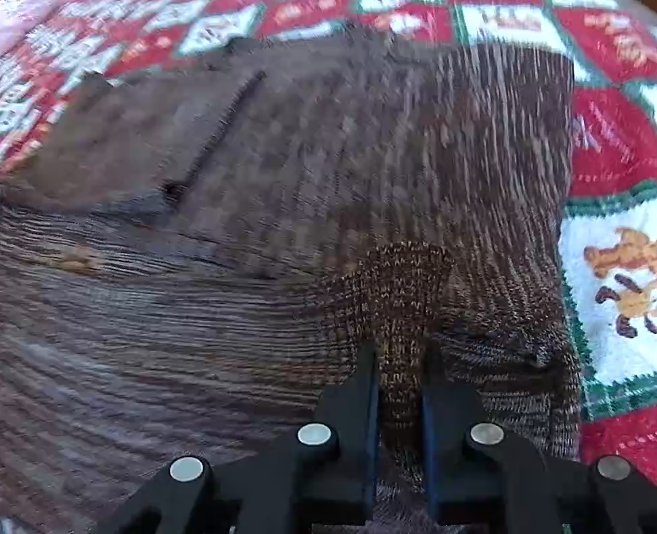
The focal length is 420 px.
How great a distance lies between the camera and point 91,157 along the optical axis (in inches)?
10.60

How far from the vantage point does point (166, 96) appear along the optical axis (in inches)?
11.43

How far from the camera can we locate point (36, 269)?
8.67 inches

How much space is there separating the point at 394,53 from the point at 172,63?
23.6 centimetres

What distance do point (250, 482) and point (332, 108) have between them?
0.658 ft

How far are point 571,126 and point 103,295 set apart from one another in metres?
0.252

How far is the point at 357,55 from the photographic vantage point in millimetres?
257

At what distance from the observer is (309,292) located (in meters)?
0.159

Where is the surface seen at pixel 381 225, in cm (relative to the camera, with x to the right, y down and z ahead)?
(2.1, -1.7, 16.6)

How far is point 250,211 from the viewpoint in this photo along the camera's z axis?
192 mm

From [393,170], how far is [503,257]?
6.7 cm

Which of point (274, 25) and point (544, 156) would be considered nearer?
point (544, 156)

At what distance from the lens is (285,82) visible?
0.845 ft

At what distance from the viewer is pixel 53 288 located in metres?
0.206

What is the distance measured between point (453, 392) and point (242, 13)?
0.456 m

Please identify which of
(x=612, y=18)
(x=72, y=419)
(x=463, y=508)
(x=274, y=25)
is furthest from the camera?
(x=274, y=25)

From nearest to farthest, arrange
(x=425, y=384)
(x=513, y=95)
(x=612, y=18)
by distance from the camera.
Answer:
1. (x=425, y=384)
2. (x=513, y=95)
3. (x=612, y=18)

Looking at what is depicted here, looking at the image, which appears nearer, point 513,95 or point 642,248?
point 642,248

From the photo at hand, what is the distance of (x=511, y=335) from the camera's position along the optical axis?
0.124 metres

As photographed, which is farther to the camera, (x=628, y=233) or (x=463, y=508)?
(x=628, y=233)

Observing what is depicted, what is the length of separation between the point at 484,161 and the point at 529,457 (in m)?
0.135

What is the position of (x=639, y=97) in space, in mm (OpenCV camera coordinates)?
(189, -105, 188)

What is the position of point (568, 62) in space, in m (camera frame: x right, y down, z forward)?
(0.137, -0.120, 0.192)
